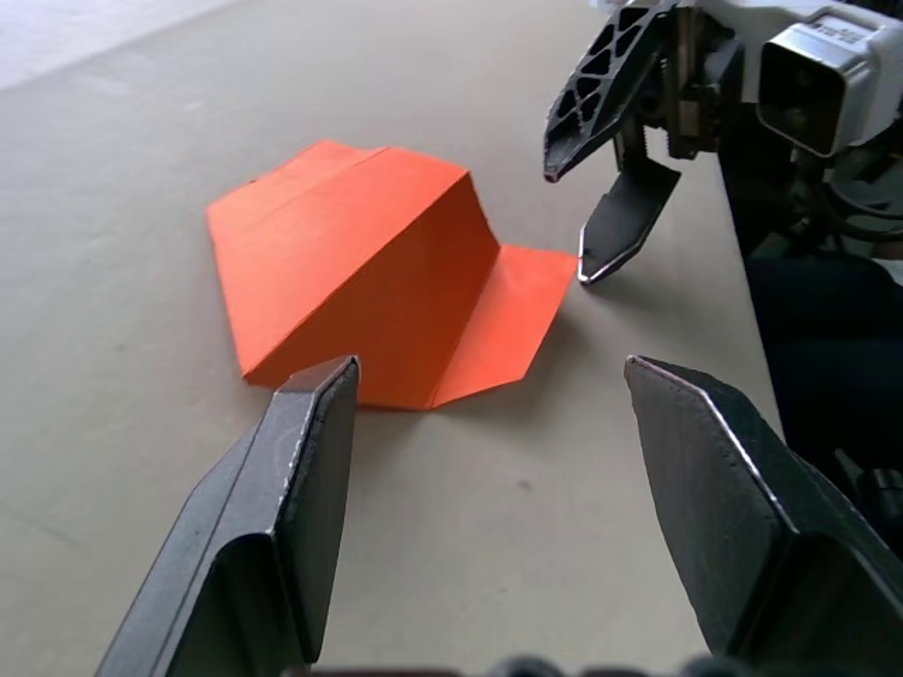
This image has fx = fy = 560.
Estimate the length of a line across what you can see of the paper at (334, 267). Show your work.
Real span ≈ 12.4 cm
Edges: (215, 245), (557, 308)
Span in pixels = √((557 − 215)² + (308 − 245)²) = 348 px
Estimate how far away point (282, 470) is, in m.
0.06
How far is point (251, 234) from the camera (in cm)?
19.0
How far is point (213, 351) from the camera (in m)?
0.17
